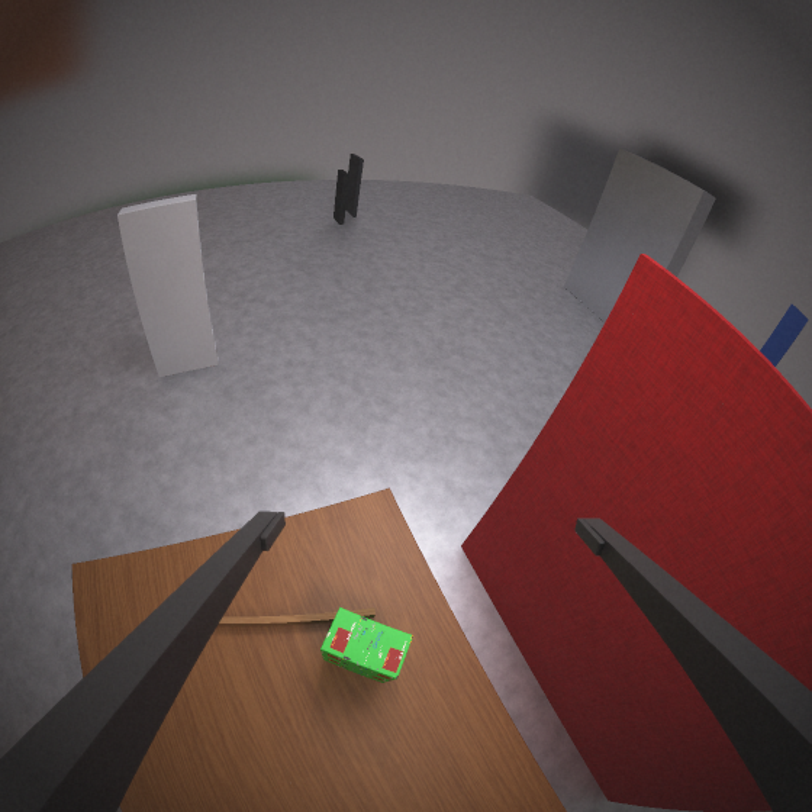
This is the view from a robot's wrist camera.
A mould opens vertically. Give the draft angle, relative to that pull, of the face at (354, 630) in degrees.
90°
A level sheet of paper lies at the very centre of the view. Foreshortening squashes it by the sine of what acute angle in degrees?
46°
